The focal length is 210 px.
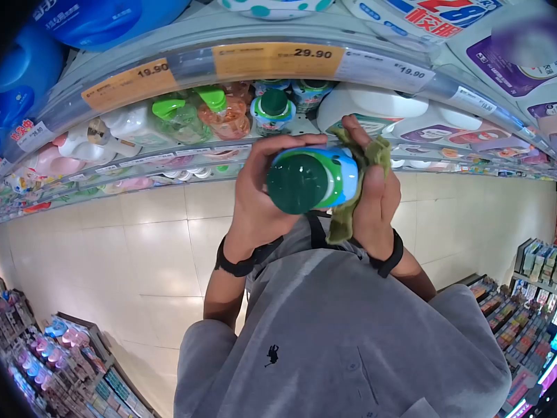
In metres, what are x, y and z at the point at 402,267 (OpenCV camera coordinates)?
(0.196, 0.093, 0.291)

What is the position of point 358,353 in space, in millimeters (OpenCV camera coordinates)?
(86, 160, 184)

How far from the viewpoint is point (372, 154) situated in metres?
0.187

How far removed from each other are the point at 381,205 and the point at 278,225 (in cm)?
11.0

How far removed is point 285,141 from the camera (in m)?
0.183

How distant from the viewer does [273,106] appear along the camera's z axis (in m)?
0.334

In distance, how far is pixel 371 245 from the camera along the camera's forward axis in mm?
249

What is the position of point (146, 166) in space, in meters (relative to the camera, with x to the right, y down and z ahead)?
(-0.595, -0.192, 0.813)

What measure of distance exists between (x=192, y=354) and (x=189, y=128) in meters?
0.386

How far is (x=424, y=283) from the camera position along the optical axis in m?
0.295

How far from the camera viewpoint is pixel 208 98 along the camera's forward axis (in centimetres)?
27.5

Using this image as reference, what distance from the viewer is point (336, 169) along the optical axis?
163 mm

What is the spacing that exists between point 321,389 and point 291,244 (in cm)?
30.0

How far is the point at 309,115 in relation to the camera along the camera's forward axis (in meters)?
0.481

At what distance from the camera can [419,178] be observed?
63.34 inches

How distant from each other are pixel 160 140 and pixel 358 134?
0.407 m
